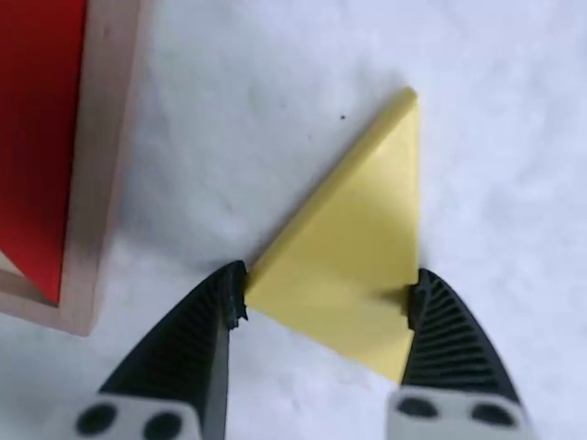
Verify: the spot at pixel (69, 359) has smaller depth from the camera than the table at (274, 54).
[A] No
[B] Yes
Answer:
A
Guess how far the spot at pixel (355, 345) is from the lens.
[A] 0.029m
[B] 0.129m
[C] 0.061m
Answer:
B
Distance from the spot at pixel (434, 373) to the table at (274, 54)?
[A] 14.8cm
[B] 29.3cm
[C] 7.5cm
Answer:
C
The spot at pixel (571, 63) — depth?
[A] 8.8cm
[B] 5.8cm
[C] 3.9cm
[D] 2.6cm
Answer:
A
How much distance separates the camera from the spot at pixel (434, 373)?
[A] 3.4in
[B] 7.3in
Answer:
A
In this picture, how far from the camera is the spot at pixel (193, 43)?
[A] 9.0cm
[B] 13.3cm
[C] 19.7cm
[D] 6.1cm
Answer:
A
